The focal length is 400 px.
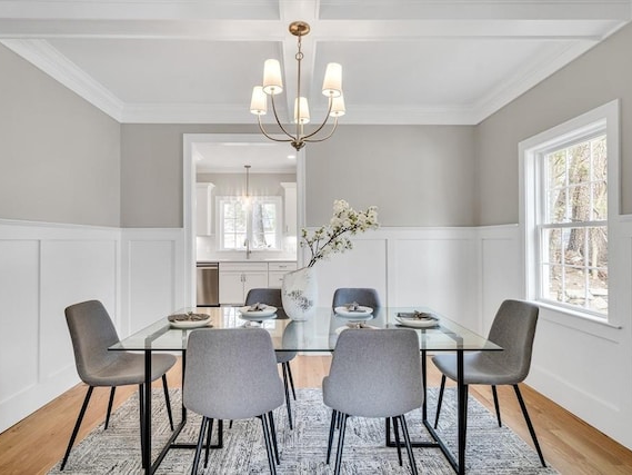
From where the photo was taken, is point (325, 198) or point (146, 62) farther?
point (325, 198)

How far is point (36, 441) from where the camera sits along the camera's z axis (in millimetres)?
2363

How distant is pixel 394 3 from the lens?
2.25m

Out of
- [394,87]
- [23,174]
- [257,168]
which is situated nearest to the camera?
[23,174]

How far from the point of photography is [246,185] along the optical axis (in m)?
7.50

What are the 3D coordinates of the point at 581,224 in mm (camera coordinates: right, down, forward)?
(1878, -95, 2887)

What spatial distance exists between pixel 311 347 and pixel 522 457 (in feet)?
4.56

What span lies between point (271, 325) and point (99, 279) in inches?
84.2

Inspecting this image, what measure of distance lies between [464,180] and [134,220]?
3494 millimetres

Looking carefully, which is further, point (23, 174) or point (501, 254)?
point (501, 254)

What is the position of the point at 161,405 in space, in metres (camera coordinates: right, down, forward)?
(-1.13, 1.23, 2.90)

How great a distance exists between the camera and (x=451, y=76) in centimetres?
342

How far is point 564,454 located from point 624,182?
1596mm

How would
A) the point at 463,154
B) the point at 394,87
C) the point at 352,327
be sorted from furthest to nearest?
the point at 463,154 → the point at 394,87 → the point at 352,327

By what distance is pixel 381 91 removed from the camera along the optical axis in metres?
3.75

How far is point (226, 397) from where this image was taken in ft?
5.81

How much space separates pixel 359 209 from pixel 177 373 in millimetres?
2406

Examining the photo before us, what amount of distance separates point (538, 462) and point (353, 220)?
64.4 inches

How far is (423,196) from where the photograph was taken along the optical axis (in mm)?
4282

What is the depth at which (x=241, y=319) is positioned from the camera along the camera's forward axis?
2.47m

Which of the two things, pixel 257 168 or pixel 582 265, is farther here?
pixel 257 168

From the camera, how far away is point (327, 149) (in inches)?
165

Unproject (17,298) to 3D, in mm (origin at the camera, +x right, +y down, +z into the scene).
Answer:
(-1989, 406, 2600)
